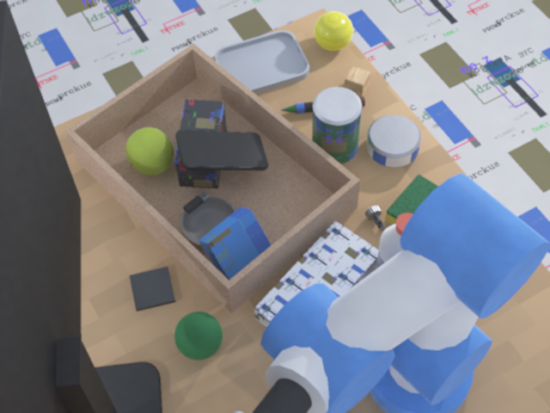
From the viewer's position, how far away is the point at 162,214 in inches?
54.17

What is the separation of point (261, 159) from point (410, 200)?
234mm

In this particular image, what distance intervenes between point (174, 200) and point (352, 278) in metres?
0.311

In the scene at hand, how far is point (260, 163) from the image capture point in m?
1.364

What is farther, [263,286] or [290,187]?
[290,187]

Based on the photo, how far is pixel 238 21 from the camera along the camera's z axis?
8.012 ft

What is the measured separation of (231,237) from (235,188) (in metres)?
0.141

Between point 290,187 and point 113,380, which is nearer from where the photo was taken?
point 113,380

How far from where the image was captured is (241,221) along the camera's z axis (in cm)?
128.2

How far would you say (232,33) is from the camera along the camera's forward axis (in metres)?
2.418

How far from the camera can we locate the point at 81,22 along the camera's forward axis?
2453 millimetres

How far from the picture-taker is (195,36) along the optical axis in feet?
7.927

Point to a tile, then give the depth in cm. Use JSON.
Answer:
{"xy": [152, 288], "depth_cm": 130.2}

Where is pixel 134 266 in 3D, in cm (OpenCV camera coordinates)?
(-21.0, 8.9, 133.1)

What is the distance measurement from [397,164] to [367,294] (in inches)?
17.38

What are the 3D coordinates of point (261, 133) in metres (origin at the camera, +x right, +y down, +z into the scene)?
(-0.022, -0.119, 1.456)

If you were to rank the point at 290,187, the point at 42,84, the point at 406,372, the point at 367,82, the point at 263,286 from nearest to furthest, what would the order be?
1. the point at 406,372
2. the point at 263,286
3. the point at 290,187
4. the point at 367,82
5. the point at 42,84

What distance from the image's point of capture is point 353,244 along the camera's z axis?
1.303m

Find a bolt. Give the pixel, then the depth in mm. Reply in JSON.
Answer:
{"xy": [375, 216], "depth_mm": 1350}
